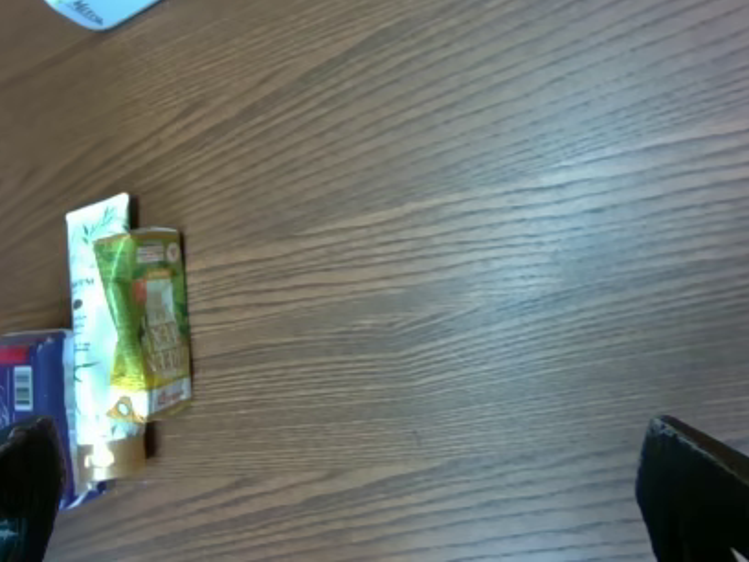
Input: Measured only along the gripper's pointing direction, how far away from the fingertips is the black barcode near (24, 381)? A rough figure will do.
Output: 287 millimeters
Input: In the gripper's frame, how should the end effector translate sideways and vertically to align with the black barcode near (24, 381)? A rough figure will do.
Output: Left: 247 millimeters, down: 221 millimeters
